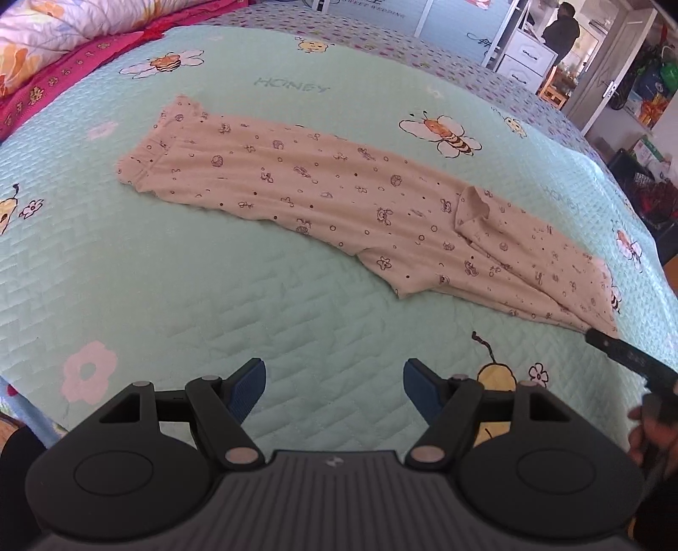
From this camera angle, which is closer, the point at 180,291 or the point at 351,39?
the point at 180,291

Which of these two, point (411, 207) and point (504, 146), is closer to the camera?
point (411, 207)

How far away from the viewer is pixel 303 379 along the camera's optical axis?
0.209 m

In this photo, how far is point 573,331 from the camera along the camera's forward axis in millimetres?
299

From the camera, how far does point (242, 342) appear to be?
0.212 metres

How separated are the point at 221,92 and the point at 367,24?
1078mm

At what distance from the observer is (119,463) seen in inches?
1.89

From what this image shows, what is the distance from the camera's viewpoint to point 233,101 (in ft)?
1.272

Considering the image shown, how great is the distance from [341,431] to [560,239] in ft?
1.363

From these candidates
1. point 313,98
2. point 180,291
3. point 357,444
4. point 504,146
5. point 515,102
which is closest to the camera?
point 357,444

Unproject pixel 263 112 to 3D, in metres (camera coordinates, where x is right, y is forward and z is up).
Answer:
(-0.098, 0.383, 0.244)

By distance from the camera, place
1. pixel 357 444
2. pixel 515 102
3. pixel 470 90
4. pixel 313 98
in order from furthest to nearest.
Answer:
pixel 515 102 → pixel 470 90 → pixel 313 98 → pixel 357 444

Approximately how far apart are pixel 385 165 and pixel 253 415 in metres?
0.306

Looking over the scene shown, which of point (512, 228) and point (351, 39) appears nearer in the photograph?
point (512, 228)

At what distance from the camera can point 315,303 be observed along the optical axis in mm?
242

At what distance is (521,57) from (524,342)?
2.392 m

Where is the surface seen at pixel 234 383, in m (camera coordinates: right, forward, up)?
(-0.035, 0.105, -0.034)

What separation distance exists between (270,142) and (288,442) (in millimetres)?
306

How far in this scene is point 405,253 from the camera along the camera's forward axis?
0.271m

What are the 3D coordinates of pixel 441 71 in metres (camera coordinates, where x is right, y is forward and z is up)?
(0.338, 0.775, 0.674)

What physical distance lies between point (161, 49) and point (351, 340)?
0.753 meters

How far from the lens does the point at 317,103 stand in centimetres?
42.8

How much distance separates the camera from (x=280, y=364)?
0.211 m
